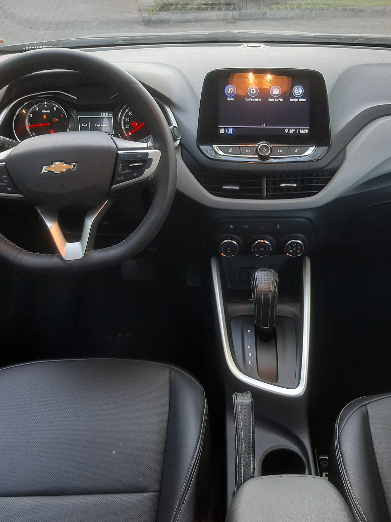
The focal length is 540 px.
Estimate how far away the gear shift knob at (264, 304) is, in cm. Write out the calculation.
Endpoints: (264, 268), (264, 340)
Actual span ≈ 13.9 cm
Span in pixels = 340 - 268 = 72 px
Distance = focal length × actual span / span in pixels = 540 × 13.9 / 72 = 104.2 cm
